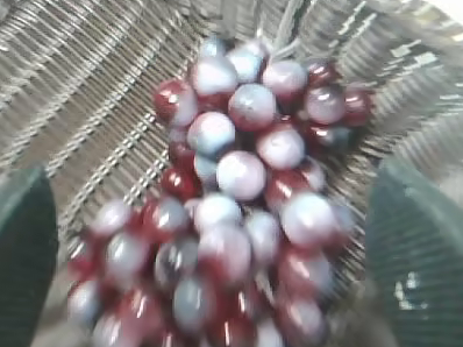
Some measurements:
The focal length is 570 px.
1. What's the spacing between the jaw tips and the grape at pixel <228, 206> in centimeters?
10.3 cm.
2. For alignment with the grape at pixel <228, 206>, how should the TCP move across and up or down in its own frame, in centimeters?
0.7 cm to the right, then 6.0 cm down.
